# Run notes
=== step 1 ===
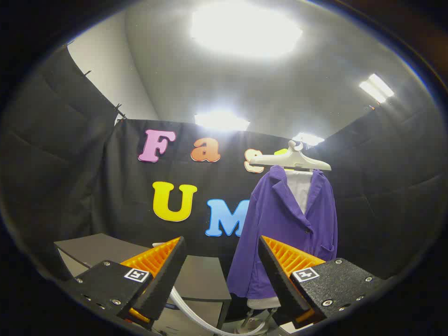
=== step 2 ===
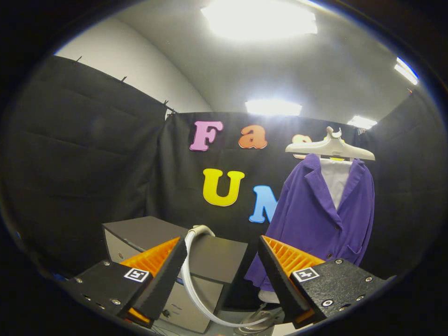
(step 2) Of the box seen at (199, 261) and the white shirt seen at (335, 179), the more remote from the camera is the white shirt.
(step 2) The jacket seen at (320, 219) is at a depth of 38.4 cm.
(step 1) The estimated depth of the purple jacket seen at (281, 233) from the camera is 43.5 cm.
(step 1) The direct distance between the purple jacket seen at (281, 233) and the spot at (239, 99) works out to 250.9 cm.
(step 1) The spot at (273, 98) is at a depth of 222.2 cm.
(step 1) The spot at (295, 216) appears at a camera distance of 43.4 cm.
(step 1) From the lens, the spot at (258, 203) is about 48.7 cm away.
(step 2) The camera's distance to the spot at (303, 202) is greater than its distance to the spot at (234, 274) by 12.5 cm.
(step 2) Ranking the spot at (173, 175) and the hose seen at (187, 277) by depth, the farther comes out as the spot at (173, 175).
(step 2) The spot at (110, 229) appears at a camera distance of 41.2 cm.
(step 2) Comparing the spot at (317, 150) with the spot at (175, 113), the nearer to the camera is the spot at (317, 150).
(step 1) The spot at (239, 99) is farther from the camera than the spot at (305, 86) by 61.1 cm.
